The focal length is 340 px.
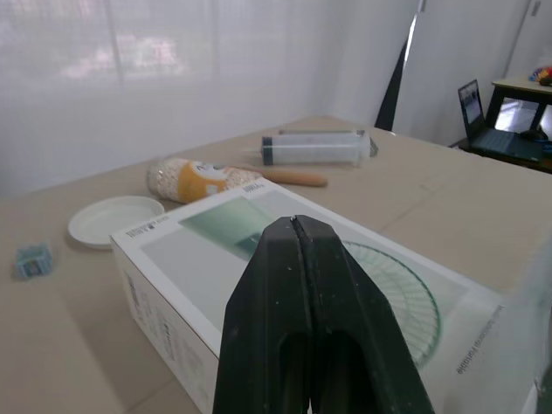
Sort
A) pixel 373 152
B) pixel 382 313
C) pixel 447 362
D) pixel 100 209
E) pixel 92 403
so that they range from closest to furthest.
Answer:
1. pixel 382 313
2. pixel 447 362
3. pixel 92 403
4. pixel 100 209
5. pixel 373 152

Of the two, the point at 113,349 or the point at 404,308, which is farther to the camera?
the point at 113,349

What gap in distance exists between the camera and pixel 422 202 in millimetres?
473

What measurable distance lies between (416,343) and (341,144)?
42.0cm

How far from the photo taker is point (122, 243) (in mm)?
243

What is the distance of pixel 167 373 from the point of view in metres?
0.249

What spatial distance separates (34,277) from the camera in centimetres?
32.6

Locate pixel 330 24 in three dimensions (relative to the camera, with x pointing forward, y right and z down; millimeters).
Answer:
(824, 133, -443)

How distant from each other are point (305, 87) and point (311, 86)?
2.1 centimetres

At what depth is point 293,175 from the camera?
503 millimetres

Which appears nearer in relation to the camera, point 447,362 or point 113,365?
point 447,362

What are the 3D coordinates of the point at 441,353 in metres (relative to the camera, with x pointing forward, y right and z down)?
(0.174, 0.085, 0.075)

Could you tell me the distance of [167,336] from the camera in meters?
0.227

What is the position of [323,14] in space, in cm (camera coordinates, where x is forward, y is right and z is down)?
(80.0, 11.2, -45.5)

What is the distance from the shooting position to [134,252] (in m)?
0.236

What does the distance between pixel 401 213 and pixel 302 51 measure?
0.526 m

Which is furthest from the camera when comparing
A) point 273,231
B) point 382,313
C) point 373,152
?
point 373,152

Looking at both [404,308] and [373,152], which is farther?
[373,152]

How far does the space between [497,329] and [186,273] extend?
0.603 ft

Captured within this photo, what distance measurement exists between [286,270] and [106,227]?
379 millimetres

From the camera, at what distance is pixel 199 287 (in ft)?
0.689

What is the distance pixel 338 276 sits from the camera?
6.7cm

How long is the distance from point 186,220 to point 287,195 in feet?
0.302
